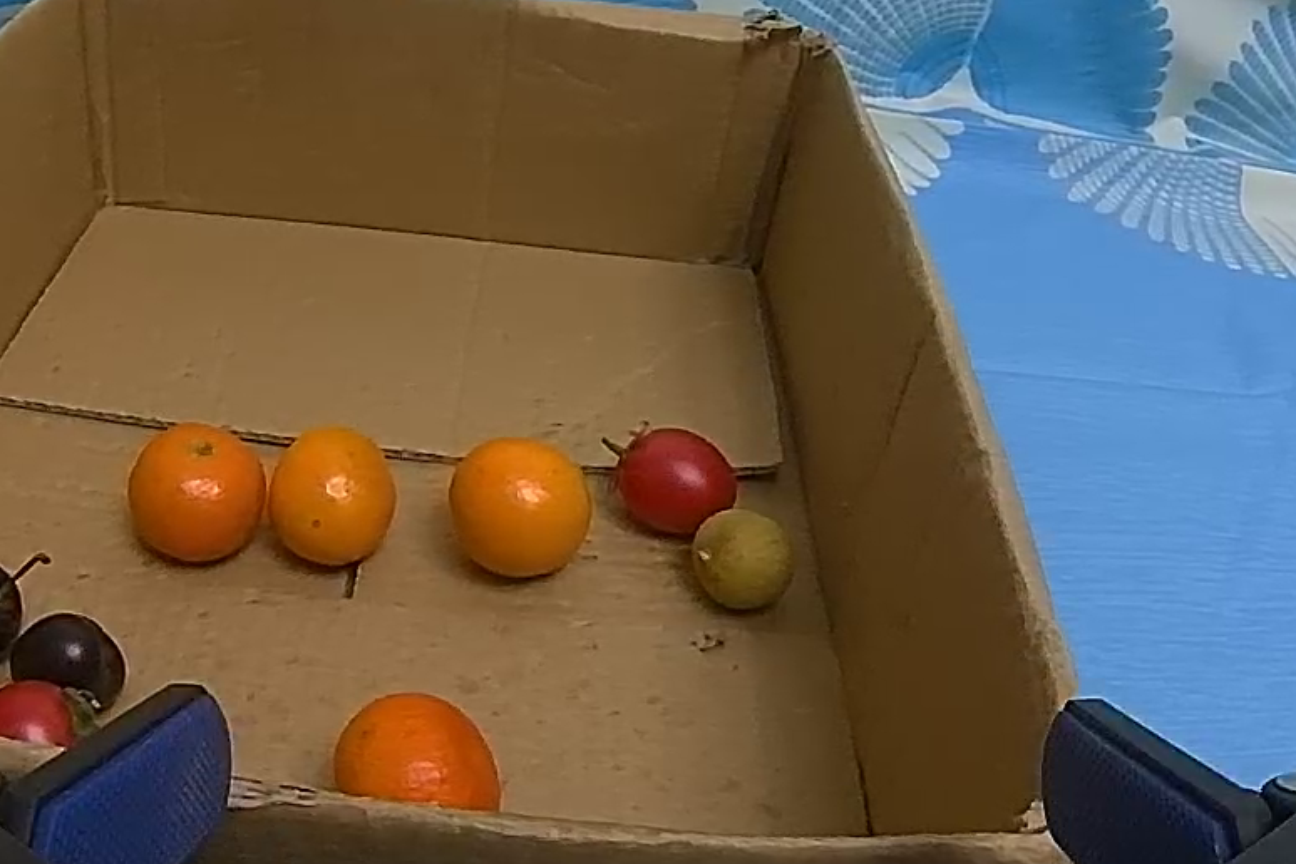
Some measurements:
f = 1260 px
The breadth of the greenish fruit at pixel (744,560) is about 2.9 cm.
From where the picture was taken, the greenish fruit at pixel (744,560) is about 33.7 cm away.
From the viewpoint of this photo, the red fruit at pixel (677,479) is 35.8 cm away.
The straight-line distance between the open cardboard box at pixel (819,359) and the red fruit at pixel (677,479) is 6.4 cm.
